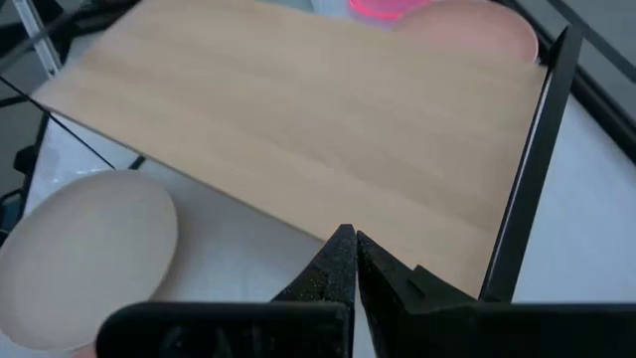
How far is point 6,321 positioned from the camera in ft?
1.034

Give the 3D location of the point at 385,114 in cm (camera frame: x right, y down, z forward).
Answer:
(4.8, -4.7, 23.2)

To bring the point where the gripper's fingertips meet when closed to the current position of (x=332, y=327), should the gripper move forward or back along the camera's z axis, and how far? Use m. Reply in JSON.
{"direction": "back", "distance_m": 0.074}

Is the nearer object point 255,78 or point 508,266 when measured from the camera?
point 508,266

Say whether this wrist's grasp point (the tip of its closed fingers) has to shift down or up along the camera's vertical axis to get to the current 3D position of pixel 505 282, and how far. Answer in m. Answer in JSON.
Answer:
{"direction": "down", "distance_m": 0.028}

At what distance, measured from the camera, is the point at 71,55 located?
0.561 metres

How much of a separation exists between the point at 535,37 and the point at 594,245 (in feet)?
0.874

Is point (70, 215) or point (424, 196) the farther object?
point (70, 215)

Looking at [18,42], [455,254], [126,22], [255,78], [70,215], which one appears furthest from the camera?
[18,42]

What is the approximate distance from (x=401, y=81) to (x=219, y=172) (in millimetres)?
152

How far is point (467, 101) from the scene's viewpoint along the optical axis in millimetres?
230

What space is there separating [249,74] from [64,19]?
1.758 feet

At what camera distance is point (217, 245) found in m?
0.355

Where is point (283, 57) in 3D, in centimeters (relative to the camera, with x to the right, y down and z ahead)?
(-3.0, -10.4, 27.1)

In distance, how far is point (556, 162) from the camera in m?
0.354

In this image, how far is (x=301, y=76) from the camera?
0.848 ft

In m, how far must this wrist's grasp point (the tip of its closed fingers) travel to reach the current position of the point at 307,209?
0.097

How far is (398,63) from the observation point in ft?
0.830

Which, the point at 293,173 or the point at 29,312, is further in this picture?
the point at 29,312

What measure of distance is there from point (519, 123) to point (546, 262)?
0.555 feet

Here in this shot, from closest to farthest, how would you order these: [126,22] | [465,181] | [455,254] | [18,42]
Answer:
1. [455,254]
2. [465,181]
3. [126,22]
4. [18,42]

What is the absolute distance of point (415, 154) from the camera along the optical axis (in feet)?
0.702

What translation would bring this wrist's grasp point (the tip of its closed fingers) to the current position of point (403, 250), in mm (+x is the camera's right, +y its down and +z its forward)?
(39, 22, 76)

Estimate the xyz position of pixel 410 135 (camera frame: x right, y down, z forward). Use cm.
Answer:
(6.4, -3.1, 22.2)

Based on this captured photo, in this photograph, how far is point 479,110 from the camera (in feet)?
0.738

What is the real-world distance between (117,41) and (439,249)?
34.4cm

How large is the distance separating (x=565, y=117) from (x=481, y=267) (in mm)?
313
